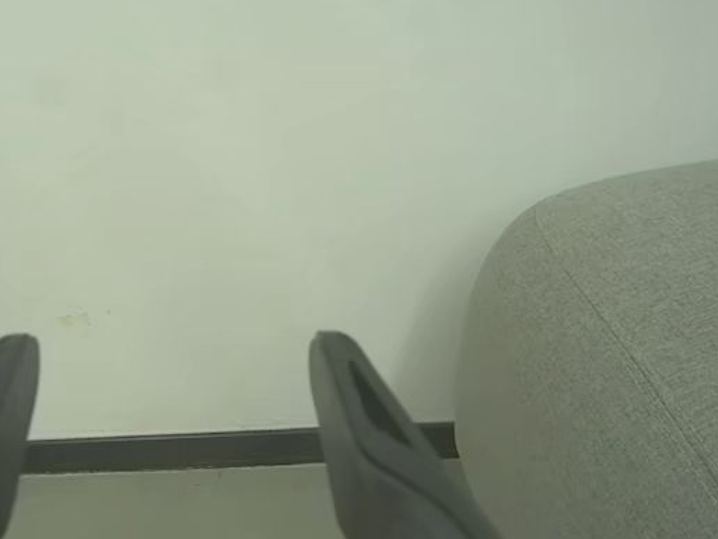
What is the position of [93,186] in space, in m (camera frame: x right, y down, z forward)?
(-0.234, -0.077, 0.589)

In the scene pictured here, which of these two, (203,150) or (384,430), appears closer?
(384,430)

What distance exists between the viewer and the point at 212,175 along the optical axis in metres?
0.594

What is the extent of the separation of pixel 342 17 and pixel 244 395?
0.376m

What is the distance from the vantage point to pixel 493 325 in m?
0.525

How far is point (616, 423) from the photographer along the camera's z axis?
1.170 ft

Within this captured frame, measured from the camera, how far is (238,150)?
585mm

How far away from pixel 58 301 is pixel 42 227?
81 millimetres

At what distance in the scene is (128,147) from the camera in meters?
0.574

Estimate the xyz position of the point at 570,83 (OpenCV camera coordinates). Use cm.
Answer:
(15.5, -14.0, 58.0)

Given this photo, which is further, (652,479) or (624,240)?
(624,240)

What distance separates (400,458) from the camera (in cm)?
8.5

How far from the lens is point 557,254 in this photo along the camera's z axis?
0.483 metres

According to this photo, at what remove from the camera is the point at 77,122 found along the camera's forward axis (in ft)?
1.840

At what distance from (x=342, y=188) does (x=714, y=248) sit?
11.22 inches

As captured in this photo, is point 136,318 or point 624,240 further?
point 136,318

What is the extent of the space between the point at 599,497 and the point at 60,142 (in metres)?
0.481

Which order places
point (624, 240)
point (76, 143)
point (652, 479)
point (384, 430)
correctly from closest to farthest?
1. point (384, 430)
2. point (652, 479)
3. point (624, 240)
4. point (76, 143)

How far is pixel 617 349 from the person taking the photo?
387mm

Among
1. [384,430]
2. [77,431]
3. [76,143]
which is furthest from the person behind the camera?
[77,431]

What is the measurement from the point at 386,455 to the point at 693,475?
266 mm

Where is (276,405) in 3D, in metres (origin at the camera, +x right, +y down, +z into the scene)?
(-0.084, 0.142, 0.719)

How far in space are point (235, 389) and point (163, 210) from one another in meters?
0.211
